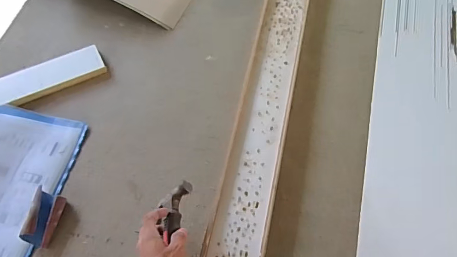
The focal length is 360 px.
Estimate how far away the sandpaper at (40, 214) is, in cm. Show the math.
Edge pixels: (59, 195), (36, 248)
Physical size ≈ 10.8 cm
Size in pixels = √((59 − 36)² + (248 − 195)²) = 58 px
Depth = focal length × physical size / size in pixels = 360 × 10.8 / 58 = 67.0 cm
